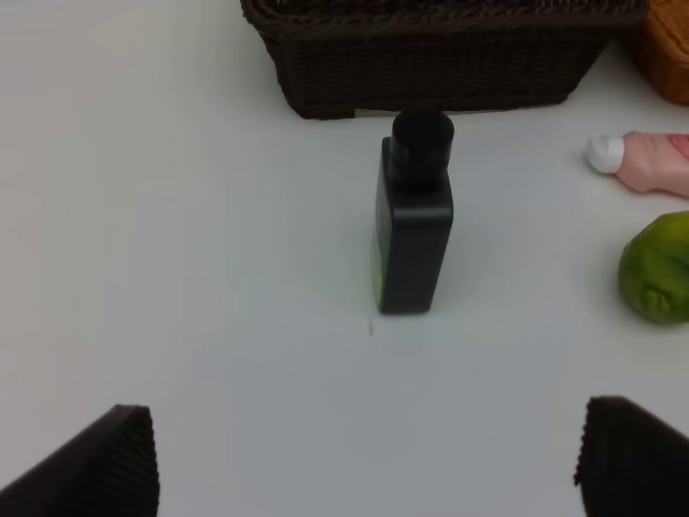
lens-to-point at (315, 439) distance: 37 centimetres
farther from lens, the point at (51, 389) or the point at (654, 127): the point at (654, 127)
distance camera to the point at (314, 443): 37 centimetres
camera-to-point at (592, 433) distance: 12 centimetres
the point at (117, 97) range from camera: 52 centimetres
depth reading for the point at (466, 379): 39 centimetres
